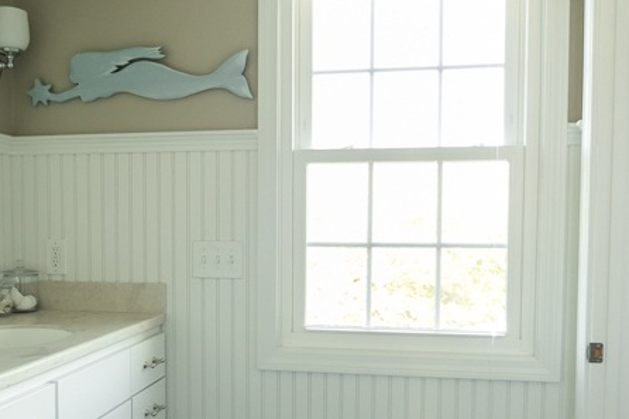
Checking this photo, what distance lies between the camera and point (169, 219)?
7.80 feet

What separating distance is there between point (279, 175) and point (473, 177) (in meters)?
0.64

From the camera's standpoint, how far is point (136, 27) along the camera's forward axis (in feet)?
7.99

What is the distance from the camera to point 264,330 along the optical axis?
7.62 feet

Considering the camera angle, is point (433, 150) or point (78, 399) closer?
point (78, 399)

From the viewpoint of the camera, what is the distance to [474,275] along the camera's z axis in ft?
7.58

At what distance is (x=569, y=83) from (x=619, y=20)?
0.74 ft

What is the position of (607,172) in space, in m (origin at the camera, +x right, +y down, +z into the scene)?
(0.83, -0.10, 2.06)

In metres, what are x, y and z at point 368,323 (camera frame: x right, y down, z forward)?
(0.18, 0.40, 2.35)

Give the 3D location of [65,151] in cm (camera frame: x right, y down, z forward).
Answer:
(-91, -21, 243)

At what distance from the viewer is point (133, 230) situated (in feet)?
7.85

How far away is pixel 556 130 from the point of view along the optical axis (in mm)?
2246

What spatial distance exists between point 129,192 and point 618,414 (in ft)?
5.62

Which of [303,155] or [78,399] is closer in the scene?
[78,399]

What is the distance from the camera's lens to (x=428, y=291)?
2.32 metres

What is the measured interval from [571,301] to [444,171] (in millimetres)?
571

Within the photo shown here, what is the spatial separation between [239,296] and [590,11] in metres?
1.38

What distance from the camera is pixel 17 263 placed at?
243 cm

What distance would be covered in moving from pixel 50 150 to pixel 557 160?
1.73m

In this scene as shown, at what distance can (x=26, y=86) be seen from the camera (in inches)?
97.7
